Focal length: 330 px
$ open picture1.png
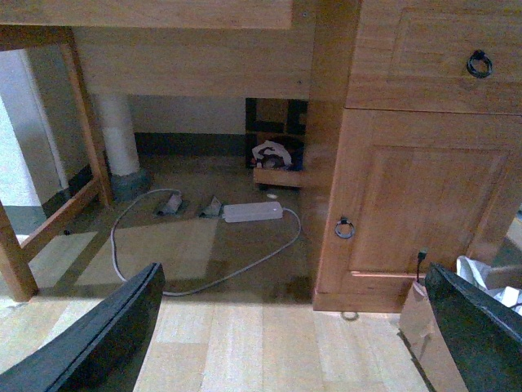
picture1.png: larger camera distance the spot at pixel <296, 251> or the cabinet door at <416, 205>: spot at pixel <296, 251>
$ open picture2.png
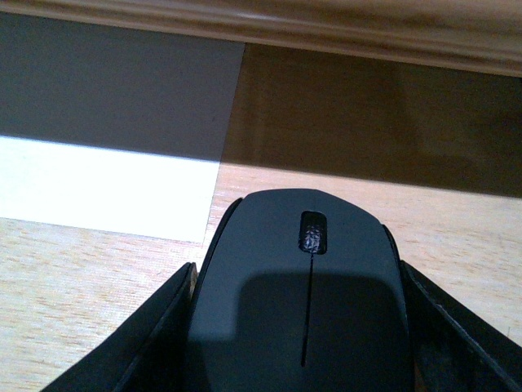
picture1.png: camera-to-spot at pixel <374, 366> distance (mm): 697
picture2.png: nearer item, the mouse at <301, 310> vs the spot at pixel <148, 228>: mouse at <301, 310>
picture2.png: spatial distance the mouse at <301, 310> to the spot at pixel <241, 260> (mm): 21
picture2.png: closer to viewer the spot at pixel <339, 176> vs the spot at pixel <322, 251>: spot at pixel <322, 251>
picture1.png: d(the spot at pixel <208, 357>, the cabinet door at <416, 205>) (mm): 544
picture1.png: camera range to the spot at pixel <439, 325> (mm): 97
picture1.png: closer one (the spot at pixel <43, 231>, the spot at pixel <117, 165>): spot at pixel <43, 231>
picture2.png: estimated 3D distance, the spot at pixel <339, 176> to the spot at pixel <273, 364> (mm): 83
